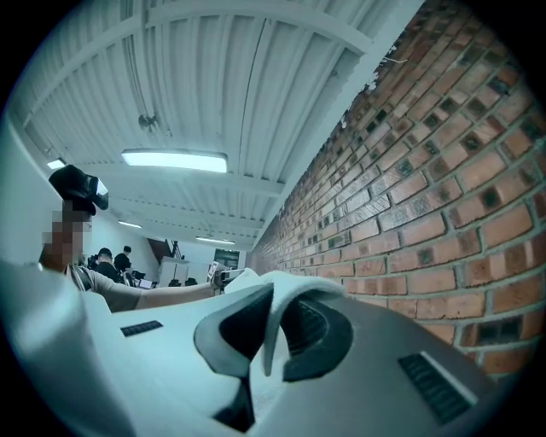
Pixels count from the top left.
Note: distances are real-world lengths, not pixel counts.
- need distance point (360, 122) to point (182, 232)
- 463cm
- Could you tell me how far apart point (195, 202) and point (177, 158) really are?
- 168cm
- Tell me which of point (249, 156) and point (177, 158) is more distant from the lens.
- point (249, 156)
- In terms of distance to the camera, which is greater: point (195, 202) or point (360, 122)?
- point (195, 202)
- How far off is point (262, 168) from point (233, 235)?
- 276cm
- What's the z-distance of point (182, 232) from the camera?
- 356cm
